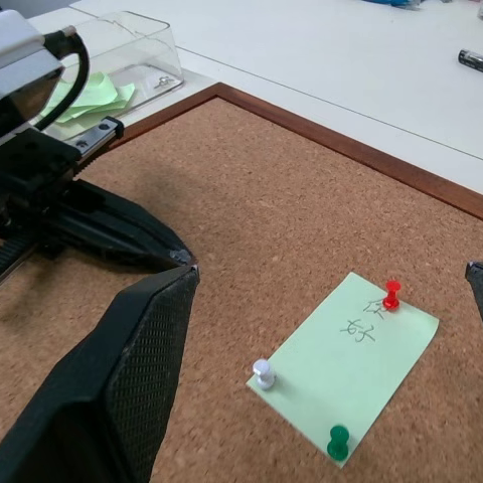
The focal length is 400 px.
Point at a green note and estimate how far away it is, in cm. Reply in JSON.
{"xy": [347, 360], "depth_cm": 17.2}
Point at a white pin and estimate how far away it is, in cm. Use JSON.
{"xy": [265, 375], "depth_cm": 16.4}
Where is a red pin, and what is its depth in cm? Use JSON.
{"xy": [389, 294], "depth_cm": 18.3}
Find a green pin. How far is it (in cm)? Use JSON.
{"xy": [339, 441], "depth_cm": 14.7}
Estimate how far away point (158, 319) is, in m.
0.07
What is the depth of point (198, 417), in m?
0.16
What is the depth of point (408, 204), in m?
0.24
